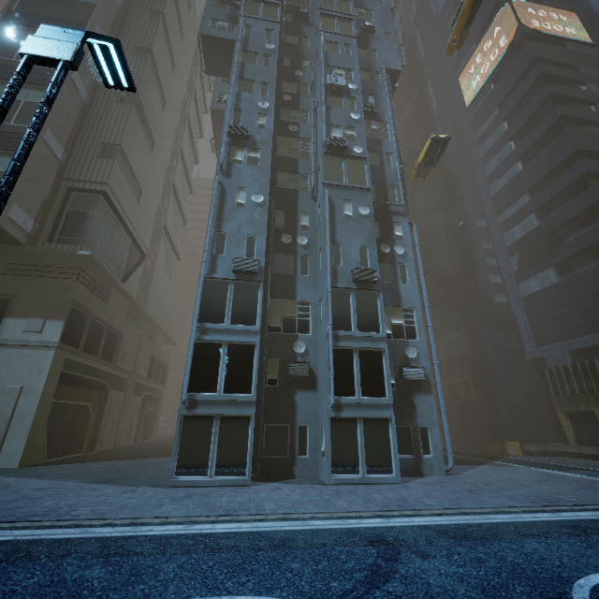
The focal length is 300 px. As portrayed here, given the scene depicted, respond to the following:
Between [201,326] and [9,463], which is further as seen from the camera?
[9,463]

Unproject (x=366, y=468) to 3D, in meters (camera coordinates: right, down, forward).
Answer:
(2.75, 6.93, 12.29)

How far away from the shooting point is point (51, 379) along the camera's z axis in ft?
54.9

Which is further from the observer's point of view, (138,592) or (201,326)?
(201,326)

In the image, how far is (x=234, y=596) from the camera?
4.30 m

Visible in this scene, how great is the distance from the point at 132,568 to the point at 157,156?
34.2 m

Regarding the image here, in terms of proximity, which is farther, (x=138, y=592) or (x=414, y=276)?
(x=414, y=276)

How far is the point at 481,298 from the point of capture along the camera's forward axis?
29.4 meters

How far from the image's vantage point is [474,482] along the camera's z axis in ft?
41.4

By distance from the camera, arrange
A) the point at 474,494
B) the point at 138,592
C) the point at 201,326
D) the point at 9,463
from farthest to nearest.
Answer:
the point at 9,463
the point at 201,326
the point at 474,494
the point at 138,592

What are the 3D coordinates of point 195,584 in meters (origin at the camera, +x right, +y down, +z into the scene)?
(-1.60, 4.38, 4.61)

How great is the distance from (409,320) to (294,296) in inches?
261

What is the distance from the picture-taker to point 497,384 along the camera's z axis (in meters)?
26.6

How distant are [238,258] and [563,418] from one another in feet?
89.3

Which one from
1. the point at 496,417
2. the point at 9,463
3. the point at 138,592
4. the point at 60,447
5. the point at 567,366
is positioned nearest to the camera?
the point at 138,592

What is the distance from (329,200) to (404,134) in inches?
1530

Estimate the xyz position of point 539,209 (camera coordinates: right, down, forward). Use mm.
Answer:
(21980, -8269, 27422)

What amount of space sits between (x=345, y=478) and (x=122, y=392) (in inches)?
881

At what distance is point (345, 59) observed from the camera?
72.9 feet

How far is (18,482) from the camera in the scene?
1143 centimetres

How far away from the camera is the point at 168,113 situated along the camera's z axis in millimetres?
33312

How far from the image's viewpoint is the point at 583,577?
4.99 metres

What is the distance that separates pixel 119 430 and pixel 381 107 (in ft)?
112
